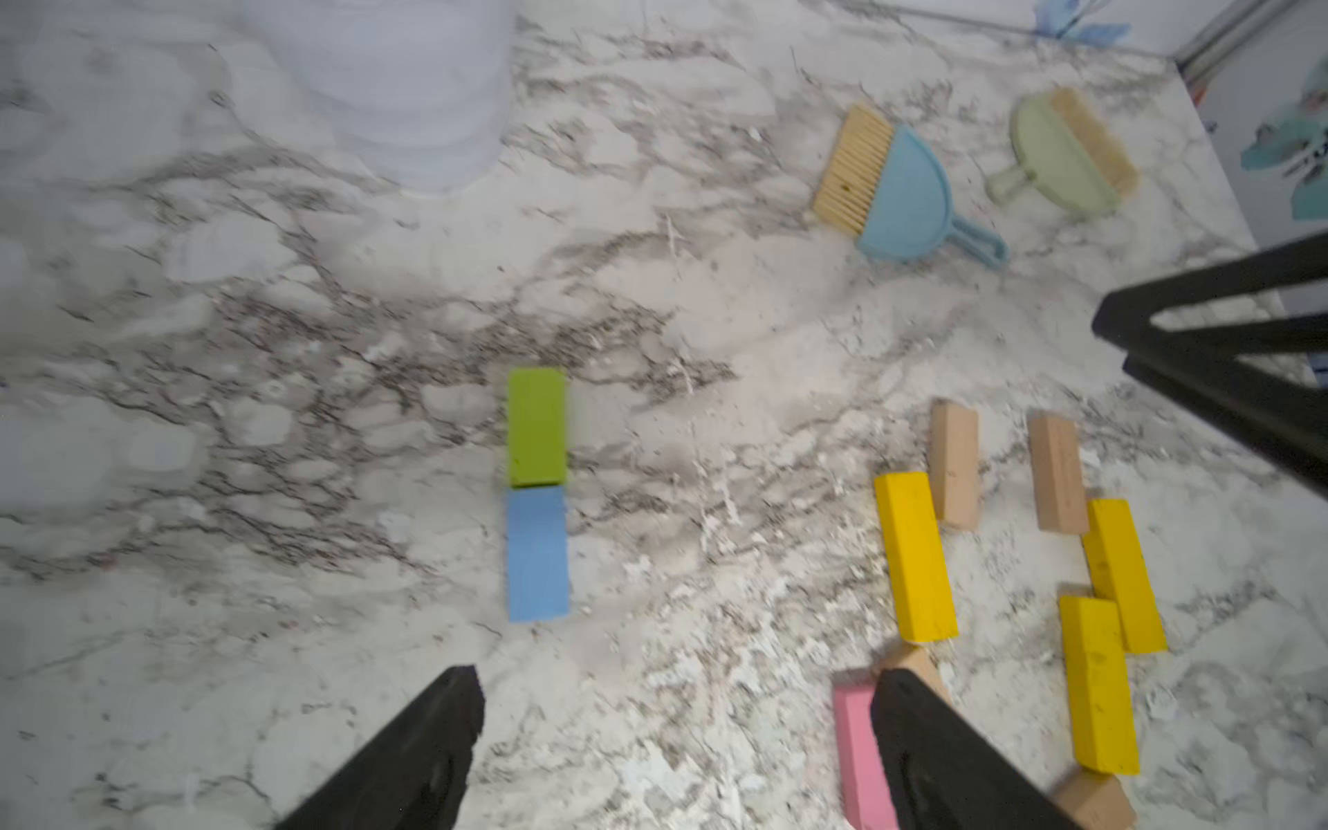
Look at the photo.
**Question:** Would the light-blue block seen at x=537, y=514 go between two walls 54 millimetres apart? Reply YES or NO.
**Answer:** YES

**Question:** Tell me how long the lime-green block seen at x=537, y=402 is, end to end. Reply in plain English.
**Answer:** The maximum extent of the lime-green block seen at x=537, y=402 is roughly 60 millimetres.

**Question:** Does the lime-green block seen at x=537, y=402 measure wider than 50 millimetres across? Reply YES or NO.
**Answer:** NO

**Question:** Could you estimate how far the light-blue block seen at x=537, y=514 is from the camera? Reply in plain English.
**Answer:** Relative to the camera, the light-blue block seen at x=537, y=514 sits at a depth of 237 millimetres.

